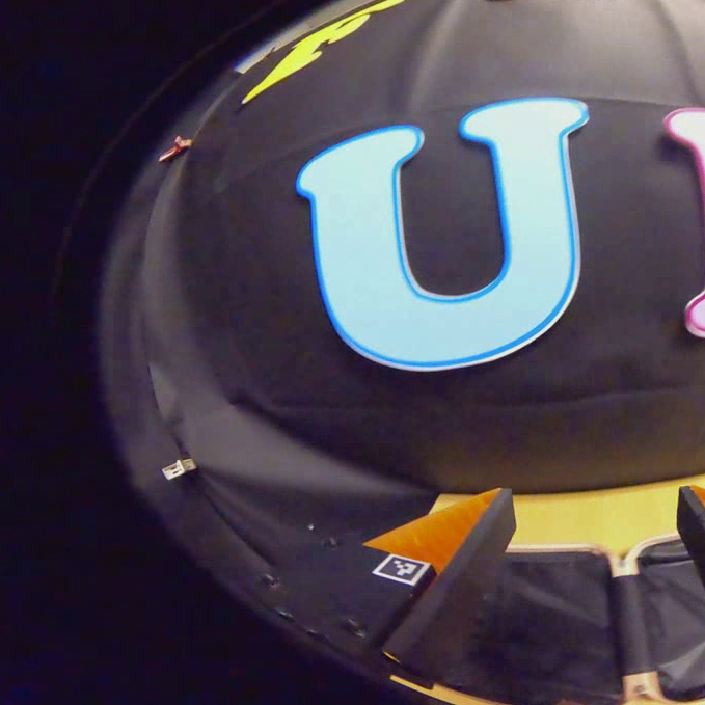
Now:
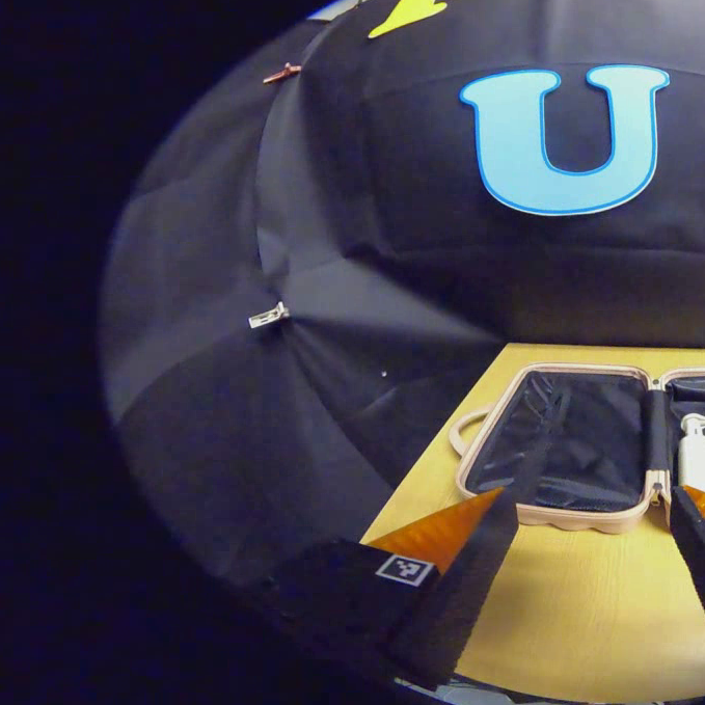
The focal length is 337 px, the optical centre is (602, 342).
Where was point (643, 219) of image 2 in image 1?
[573, 357]
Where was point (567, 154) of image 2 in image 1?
[441, 264]
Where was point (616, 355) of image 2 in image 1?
[570, 508]
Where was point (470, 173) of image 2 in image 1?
[318, 310]
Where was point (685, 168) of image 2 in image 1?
[626, 262]
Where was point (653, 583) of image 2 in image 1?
out of view
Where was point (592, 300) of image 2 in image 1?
[522, 460]
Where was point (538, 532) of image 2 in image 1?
out of view
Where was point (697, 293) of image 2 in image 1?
[664, 433]
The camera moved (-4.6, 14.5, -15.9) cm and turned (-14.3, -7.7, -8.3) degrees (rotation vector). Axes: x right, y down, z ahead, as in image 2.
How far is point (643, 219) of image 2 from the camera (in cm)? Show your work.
Match in image 1: (573, 357)
Lens distortion: too large to triangulate
Estimated depth ≈ 50.3 cm
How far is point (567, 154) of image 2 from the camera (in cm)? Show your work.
Match in image 1: (441, 264)
Lens distortion: too large to triangulate
Estimated depth ≈ 43.0 cm
